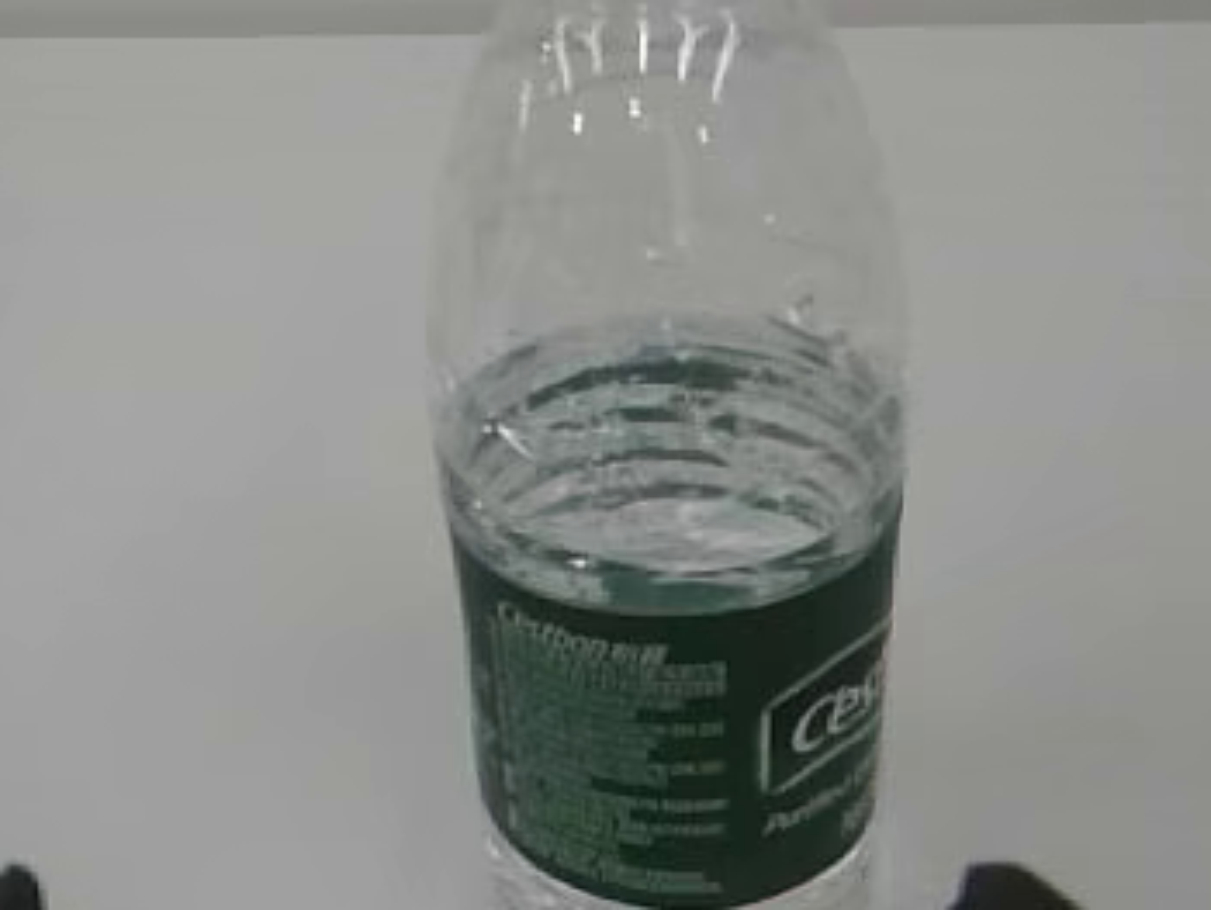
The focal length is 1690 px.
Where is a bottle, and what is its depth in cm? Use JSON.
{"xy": [669, 288], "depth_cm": 20.1}
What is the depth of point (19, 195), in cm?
49.9
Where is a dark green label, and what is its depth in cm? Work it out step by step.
Position in the image: (676, 762)
Opposite edges: (476, 730), (880, 711)
Span in pixels = √((880 − 476)² + (730 − 711)²) = 404 px
Actual span ≈ 5.7 cm
Depth = focal length × actual span ÷ span in pixels = 1690 × 5.7 ÷ 404 = 23.8 cm
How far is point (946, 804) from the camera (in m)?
0.284
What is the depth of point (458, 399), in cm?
21.4
